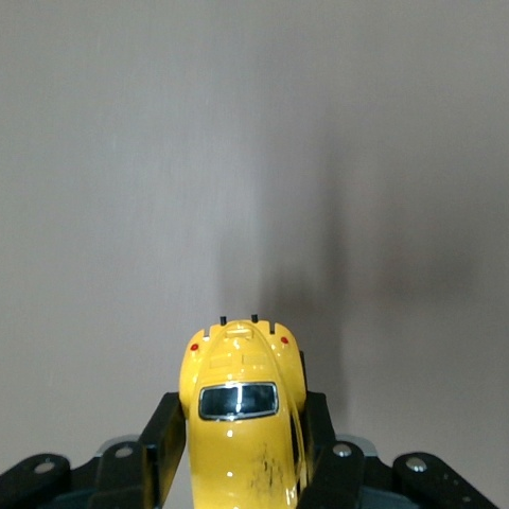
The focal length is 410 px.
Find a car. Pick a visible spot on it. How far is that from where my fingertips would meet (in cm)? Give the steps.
Where the fingertips would meet: at (243, 414), depth: about 16.4 cm
Car: at (241, 414), depth: about 13.2 cm
Forward = object depth - fingertip depth = 13.2 - 16.4 = -3.2 cm
Right of the fingertips: about 0.1 cm
Down from the fingertips: about -1.2 cm
Distance = sqrt(forward^2 + right^2 + down^2) = sqrt((-3.2)^2 + 0.1^2 + (-1.2)^2) = 3.4 cm
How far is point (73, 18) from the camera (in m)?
0.225
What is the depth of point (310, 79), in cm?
22.4
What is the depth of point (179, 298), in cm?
24.1
